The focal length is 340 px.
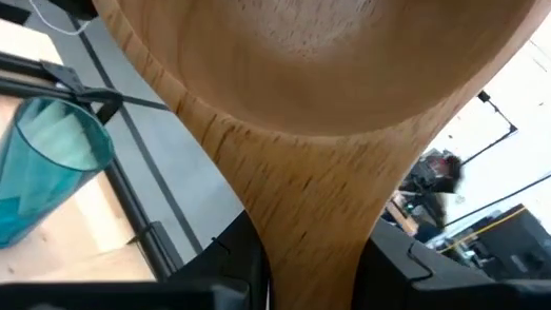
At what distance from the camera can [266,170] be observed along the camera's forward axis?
71 mm

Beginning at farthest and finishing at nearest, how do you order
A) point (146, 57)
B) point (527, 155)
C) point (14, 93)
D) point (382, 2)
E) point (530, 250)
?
point (527, 155) → point (530, 250) → point (14, 93) → point (382, 2) → point (146, 57)

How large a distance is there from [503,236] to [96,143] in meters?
3.229

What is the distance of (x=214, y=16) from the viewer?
99 mm

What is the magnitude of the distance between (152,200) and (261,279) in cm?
187.2

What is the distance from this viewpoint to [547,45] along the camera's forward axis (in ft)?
10.335

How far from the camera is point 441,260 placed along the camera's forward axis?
0.213 ft

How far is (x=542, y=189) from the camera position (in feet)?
9.784

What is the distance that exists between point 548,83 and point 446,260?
3.981 metres

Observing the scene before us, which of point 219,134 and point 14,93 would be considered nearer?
point 219,134

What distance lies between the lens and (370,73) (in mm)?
98

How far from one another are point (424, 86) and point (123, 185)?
53.2cm

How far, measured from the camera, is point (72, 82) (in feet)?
1.862

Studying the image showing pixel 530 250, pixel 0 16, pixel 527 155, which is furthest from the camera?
pixel 527 155

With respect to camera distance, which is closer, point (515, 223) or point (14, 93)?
point (14, 93)

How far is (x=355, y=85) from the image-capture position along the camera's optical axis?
9.7cm

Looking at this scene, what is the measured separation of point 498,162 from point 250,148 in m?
3.776

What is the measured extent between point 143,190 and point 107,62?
46.20 inches

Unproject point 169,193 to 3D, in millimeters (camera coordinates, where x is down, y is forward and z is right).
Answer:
(223, 1953, -617)

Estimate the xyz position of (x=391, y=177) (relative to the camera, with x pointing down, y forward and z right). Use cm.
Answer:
(0.5, 7.1, 2.4)

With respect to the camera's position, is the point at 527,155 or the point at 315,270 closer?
the point at 315,270

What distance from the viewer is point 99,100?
0.608 m

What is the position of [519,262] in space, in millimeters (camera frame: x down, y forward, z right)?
(843, 2687, 1926)
